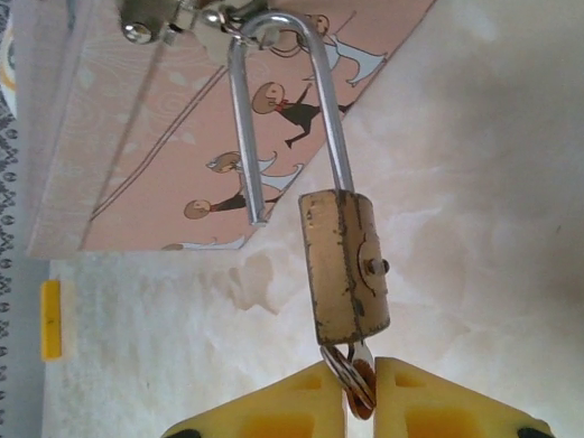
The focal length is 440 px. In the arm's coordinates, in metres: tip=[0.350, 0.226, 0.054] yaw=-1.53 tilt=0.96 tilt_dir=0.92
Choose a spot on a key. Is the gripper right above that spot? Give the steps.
Key: at (354, 369)
Going straight down, the gripper lands at: (471, 353)
Error right in the picture ≈ 0.011 m (measured in the arm's xy plane; from this camera angle, the point appears left of the landing spot)
Error up in the picture ≈ 0.007 m (measured in the arm's xy plane; from this camera angle, the point appears below the landing spot)
Picture right, in the arm's axes = (cos(yaw), sin(yaw)) = (cos(-1.53), sin(-1.53)) = (0.041, -0.999)
Picture up, in the arm's axes = (-sin(yaw), cos(yaw)) = (0.999, 0.041)
Move = error right * picture right + error up * picture up = 0.011 * (0.041, -0.999) + 0.007 * (0.999, 0.041) = (0.007, -0.011) m
New position = tip + move = (0.350, 0.226) + (0.007, -0.011) = (0.357, 0.215) m
Distance to move = sqrt(0.007^2 + (-0.011)^2) = 0.013 m
Lined up (within 0.02 m)? 0.013 < 0.02, so yes
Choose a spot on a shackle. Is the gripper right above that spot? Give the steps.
Shackle: at (283, 65)
Going straight down, the gripper lands at: (471, 353)
Error right in the picture ≈ -0.035 m
Error up in the picture ≈ 0.083 m
Picture right, in the arm's axes = (cos(yaw), sin(yaw)) = (cos(-1.53), sin(-1.53)) = (0.041, -0.999)
Picture up, in the arm's axes = (-sin(yaw), cos(yaw)) = (0.999, 0.041)
Move = error right * picture right + error up * picture up = -0.035 * (0.041, -0.999) + 0.083 * (0.999, 0.041) = (0.081, 0.038) m
New position = tip + move = (0.350, 0.226) + (0.081, 0.038) = (0.431, 0.264) m
Distance to move = sqrt(0.081^2 + 0.038^2) = 0.089 m
Lined up (within 0.02 m)? 0.089 >= 0.02, so no
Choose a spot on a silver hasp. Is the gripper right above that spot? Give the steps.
Silver hasp: at (237, 3)
Going straight down, the gripper lands at: (471, 353)
Error right in the picture ≈ -0.020 m
Error up in the picture ≈ 0.087 m
Picture right, in the arm's axes = (cos(yaw), sin(yaw)) = (cos(-1.53), sin(-1.53)) = (0.041, -0.999)
Picture up, in the arm's axes = (-sin(yaw), cos(yaw)) = (0.999, 0.041)
Move = error right * picture right + error up * picture up = -0.020 * (0.041, -0.999) + 0.087 * (0.999, 0.041) = (0.086, 0.024) m
New position = tip + move = (0.350, 0.226) + (0.086, 0.024) = (0.436, 0.250) m
Distance to move = sqrt(0.086^2 + 0.024^2) = 0.089 m
Lined up (within 0.02 m)? 0.089 >= 0.02, so no
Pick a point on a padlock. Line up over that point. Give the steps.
Padlock: at (345, 268)
Going straight down, the gripper lands at: (471, 353)
Error right in the picture ≈ 0.013 m (measured in the arm's xy plane; from this camera angle, the point appears left of the landing spot)
Error up in the picture ≈ 0.024 m
Picture right, in the arm's axes = (cos(yaw), sin(yaw)) = (cos(-1.53), sin(-1.53)) = (0.041, -0.999)
Picture up, in the arm's axes = (-sin(yaw), cos(yaw)) = (0.999, 0.041)
Move = error right * picture right + error up * picture up = 0.013 * (0.041, -0.999) + 0.024 * (0.999, 0.041) = (0.025, -0.012) m
New position = tip + move = (0.350, 0.226) + (0.025, -0.012) = (0.375, 0.214) m
Distance to move = sqrt(0.025^2 + (-0.012)^2) = 0.028 m
Already lined up (within 0.02 m)? 0.028 >= 0.02, so no
